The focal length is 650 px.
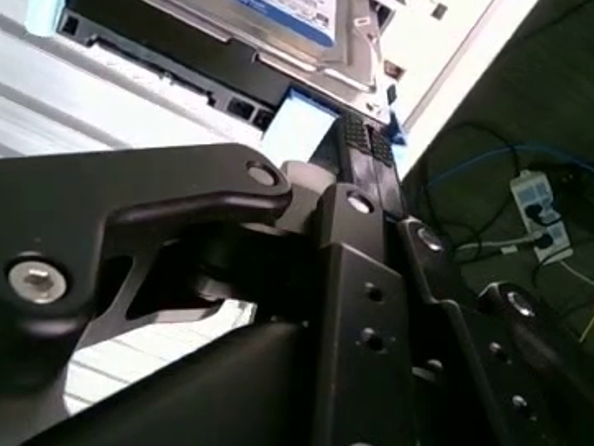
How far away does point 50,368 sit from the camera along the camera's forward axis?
7.3 cm

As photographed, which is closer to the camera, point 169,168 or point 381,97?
point 169,168

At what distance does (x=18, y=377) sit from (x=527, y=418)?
0.202ft

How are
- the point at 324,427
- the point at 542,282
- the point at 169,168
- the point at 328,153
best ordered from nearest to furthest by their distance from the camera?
the point at 324,427
the point at 169,168
the point at 328,153
the point at 542,282

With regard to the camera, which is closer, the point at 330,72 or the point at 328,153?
the point at 328,153

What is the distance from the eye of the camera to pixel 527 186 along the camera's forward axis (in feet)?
4.385

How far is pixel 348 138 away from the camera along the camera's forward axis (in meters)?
0.156

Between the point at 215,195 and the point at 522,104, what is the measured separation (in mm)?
1246

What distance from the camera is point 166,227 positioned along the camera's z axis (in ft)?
0.321

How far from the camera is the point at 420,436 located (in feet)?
0.275

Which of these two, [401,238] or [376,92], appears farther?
[376,92]

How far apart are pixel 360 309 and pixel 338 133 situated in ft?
0.258

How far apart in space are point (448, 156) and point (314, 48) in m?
1.157

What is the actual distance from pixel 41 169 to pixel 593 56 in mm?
1272

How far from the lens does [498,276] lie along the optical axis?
1.481m

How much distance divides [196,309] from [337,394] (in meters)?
0.042

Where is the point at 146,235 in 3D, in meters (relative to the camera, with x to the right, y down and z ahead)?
(-0.022, 0.002, 0.095)

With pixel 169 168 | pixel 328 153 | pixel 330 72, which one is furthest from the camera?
pixel 330 72

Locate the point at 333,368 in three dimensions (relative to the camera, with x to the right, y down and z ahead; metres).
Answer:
(0.004, 0.017, 0.077)

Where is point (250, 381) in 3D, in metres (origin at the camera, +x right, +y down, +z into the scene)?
(-0.006, 0.019, 0.079)

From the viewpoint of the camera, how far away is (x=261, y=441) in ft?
0.238

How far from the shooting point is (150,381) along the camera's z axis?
0.244 ft

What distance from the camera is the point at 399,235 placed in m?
0.126
